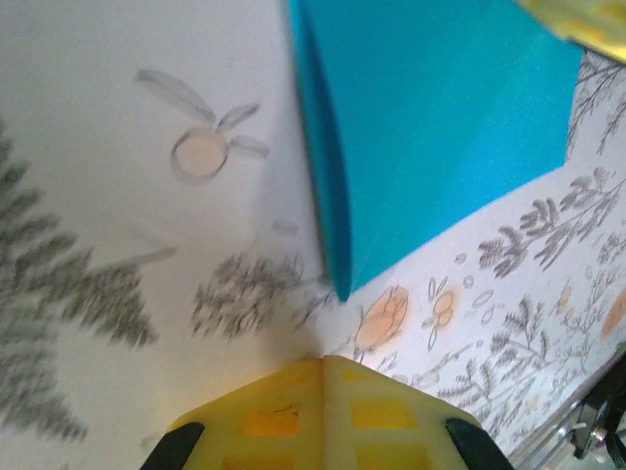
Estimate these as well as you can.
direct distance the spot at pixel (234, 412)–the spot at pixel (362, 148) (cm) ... 5.4
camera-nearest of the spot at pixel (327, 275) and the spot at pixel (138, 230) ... spot at pixel (138, 230)
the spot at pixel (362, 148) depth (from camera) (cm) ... 7.7
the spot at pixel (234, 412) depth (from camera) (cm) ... 6.8
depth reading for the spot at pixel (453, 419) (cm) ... 6.2
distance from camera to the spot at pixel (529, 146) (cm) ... 11.4
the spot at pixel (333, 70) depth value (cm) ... 6.7
